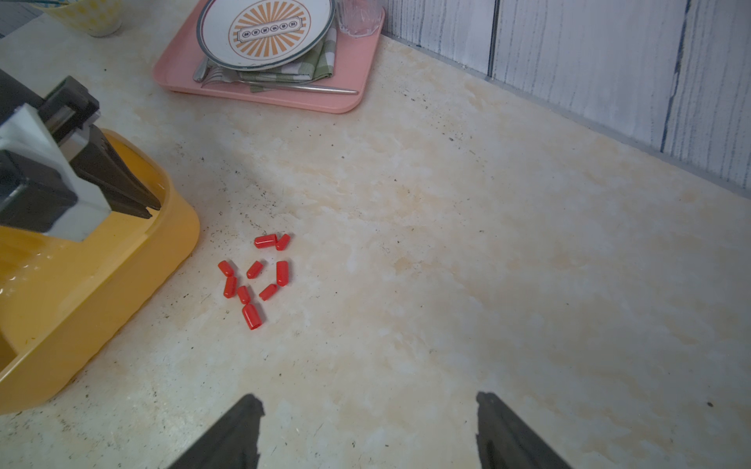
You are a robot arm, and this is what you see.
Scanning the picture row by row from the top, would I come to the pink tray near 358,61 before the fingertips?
Yes.
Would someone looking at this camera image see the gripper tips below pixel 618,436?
No.
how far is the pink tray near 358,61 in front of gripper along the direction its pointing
15.2 inches.
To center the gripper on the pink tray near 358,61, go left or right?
Left.
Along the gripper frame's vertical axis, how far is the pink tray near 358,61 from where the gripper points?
5.6 inches up.
